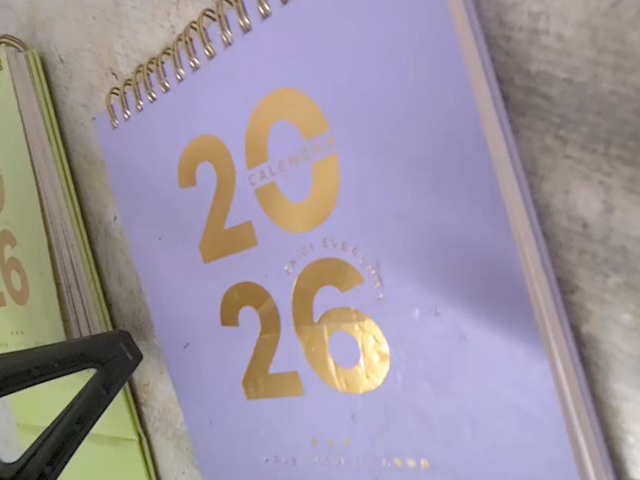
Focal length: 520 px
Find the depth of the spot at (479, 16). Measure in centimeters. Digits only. 11.4
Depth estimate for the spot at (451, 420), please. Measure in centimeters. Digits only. 12.5
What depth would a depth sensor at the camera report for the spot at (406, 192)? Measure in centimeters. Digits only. 12.2
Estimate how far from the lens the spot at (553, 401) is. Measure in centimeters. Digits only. 10.4
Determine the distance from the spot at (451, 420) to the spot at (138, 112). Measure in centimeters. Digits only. 13.9
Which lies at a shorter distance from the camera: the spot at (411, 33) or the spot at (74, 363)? spot at (411, 33)
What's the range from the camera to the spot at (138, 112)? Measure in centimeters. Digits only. 19.0
